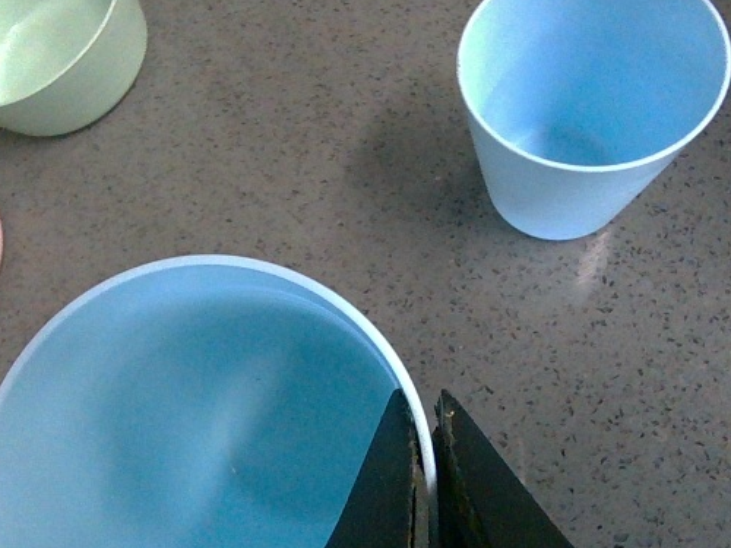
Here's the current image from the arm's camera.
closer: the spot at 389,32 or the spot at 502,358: the spot at 502,358
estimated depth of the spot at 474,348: 0.233 m
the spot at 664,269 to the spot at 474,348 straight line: 0.081 m
